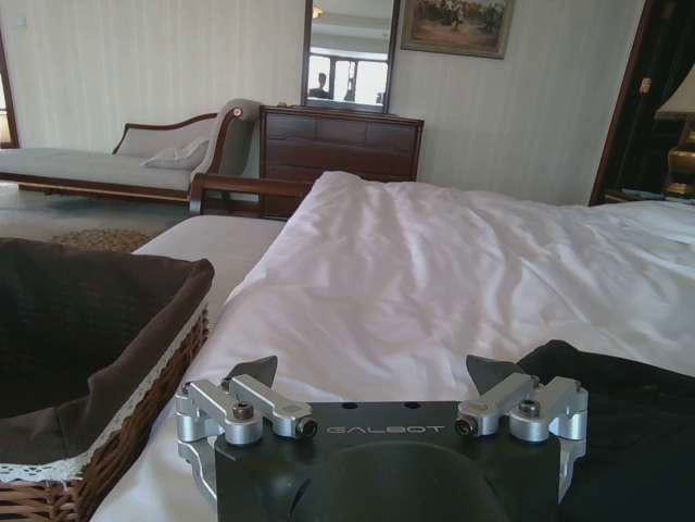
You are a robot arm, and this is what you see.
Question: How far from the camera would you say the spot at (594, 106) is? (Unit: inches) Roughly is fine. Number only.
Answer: 130

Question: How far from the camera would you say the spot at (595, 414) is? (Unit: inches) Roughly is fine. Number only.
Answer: 14

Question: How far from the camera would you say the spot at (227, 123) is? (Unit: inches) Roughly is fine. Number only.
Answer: 105

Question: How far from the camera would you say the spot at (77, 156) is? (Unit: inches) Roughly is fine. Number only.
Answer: 121

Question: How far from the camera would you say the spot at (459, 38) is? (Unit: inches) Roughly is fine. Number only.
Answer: 124

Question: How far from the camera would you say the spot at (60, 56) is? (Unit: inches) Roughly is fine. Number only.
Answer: 125

